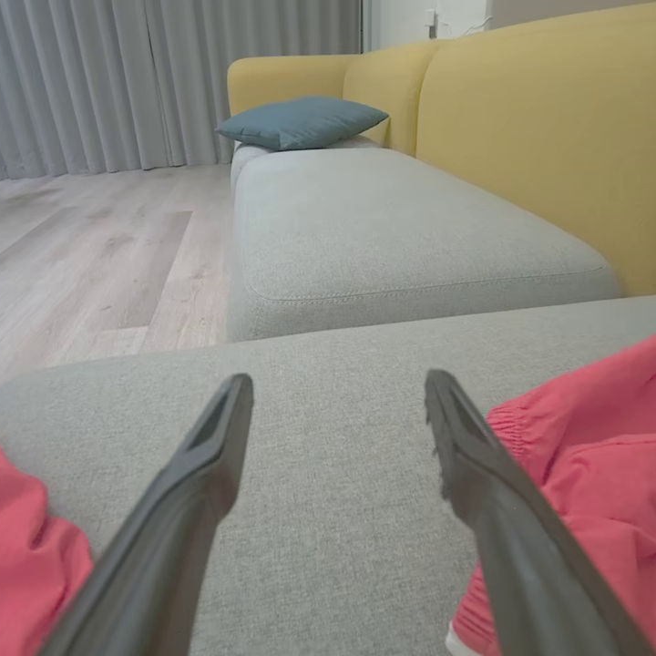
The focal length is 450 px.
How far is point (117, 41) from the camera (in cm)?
290.9
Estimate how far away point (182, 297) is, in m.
1.345
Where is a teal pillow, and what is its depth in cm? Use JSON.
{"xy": [302, 124], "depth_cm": 150.0}
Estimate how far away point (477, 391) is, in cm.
30.5
